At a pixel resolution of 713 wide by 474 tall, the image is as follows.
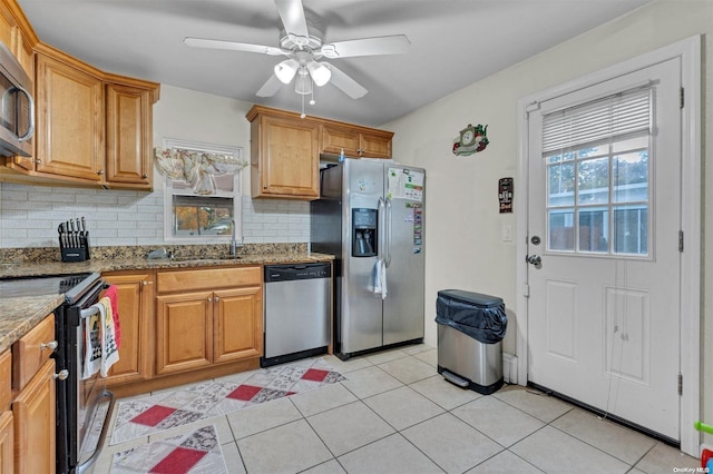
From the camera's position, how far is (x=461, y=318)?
2.54 meters

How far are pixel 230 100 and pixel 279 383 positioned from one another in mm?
2637

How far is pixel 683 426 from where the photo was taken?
175 cm

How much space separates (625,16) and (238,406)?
346cm

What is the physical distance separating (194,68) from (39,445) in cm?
256

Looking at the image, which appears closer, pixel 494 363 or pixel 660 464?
pixel 660 464

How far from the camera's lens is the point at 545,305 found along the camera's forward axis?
2.40 m

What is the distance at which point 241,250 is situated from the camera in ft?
10.8

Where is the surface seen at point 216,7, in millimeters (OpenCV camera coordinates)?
(-812, -1335, 1906)

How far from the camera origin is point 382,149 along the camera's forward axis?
386cm

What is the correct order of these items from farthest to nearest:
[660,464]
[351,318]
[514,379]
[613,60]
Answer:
1. [351,318]
2. [514,379]
3. [613,60]
4. [660,464]

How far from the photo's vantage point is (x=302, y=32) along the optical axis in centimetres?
173

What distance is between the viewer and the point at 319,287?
9.94 feet

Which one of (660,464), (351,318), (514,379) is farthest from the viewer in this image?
(351,318)

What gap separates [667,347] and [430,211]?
2036 mm

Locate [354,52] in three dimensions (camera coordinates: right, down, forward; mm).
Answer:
(-10, -1059, 1887)

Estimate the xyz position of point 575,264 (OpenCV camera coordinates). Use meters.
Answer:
(1.48, 0.19, 2.23)

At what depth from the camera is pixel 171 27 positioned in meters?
2.11

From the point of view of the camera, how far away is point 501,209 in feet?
8.73

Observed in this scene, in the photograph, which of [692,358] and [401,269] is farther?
[401,269]

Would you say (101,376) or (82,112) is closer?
(101,376)

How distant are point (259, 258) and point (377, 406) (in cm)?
149

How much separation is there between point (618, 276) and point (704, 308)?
0.39 meters
